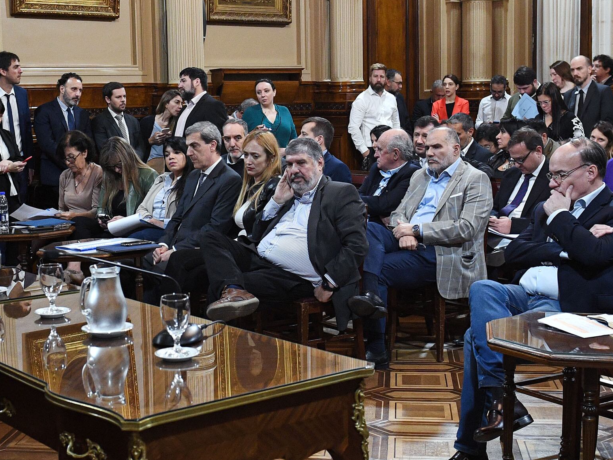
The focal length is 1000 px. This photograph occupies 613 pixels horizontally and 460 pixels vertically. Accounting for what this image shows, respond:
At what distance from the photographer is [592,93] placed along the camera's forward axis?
8.94 m

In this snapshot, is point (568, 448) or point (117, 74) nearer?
point (568, 448)

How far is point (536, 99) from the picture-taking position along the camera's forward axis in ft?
30.8

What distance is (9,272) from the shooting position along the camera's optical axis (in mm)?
4045

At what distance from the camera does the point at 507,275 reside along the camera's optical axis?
231 inches

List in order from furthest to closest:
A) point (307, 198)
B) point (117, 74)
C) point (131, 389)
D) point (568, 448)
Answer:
point (117, 74) > point (307, 198) > point (568, 448) > point (131, 389)

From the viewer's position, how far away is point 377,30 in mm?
12297

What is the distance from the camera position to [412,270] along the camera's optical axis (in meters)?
5.46

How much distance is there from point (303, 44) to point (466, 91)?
249 cm

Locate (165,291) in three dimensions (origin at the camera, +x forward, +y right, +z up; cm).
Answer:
(542, -77, -33)

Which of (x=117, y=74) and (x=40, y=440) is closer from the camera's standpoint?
(x=40, y=440)

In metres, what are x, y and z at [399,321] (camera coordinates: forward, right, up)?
(6.46, 0.60, -0.58)

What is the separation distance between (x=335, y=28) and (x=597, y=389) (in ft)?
26.2

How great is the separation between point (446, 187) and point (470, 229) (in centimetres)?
31

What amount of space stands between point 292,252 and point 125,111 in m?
4.85

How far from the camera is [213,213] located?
5.47 meters

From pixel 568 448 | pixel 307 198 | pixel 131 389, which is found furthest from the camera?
pixel 307 198

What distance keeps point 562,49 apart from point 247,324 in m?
8.19

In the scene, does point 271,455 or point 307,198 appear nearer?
point 271,455

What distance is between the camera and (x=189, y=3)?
946 centimetres

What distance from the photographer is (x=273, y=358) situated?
8.78 feet

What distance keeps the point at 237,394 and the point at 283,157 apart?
301 cm

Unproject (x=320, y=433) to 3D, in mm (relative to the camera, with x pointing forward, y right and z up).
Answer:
(2552, 36, -512)
